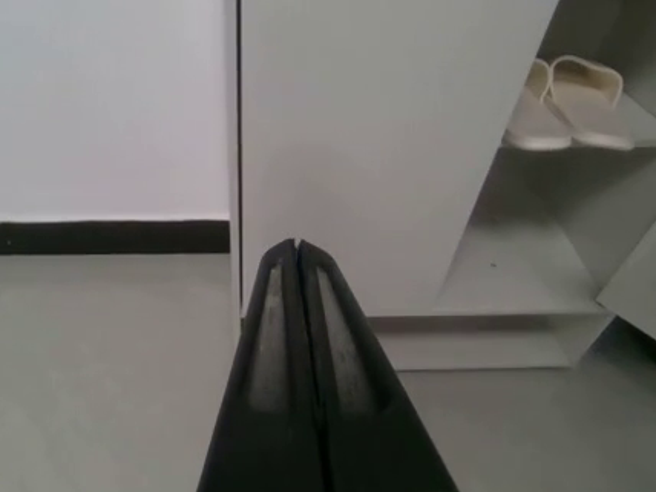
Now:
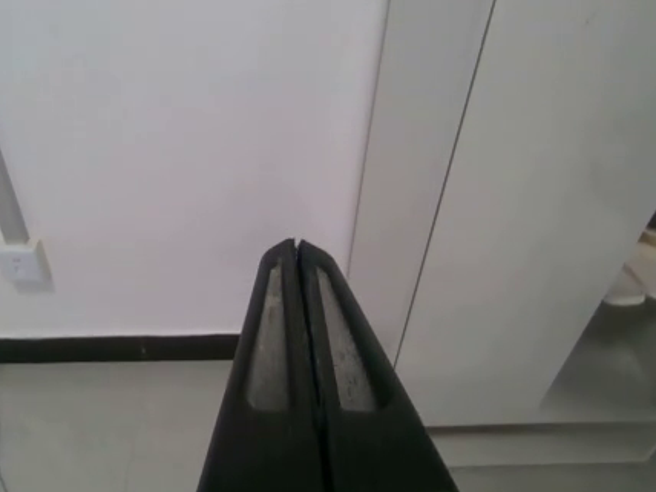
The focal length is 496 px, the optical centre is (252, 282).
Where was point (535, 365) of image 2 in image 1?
[423, 230]
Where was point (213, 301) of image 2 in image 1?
[71, 176]
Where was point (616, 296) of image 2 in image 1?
[532, 137]
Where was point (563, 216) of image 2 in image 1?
out of view
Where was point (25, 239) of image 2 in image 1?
out of view
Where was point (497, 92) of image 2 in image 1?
out of view
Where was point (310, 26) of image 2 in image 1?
out of view
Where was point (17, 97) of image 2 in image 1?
out of view
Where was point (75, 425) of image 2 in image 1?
out of view
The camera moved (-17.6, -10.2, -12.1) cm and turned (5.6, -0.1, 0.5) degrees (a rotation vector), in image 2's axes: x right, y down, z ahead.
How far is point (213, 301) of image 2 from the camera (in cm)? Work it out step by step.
Same point in image 1: (71, 176)
Lens distortion: small
Corrected for the turn = (71, 176) rotated by (-5.6, 0.1, -0.5) degrees = (74, 227)
Shift in x = 74 - 213 = -139 px
Pixels from centre = 74 - 252 = -178 px
Depth = (focal length * move right - pixels from centre * move ahead) / shift = (496 * (-17.6) - (-178) * (-12.1)) / (-139) = (-8729.6 - 2153.8) / (-139) = -10883.4 / (-139) = 78.3 cm
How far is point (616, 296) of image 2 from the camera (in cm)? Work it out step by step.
Same point in image 1: (532, 137)
Lens distortion: too large to triangulate
Depth ~ 55.6 cm
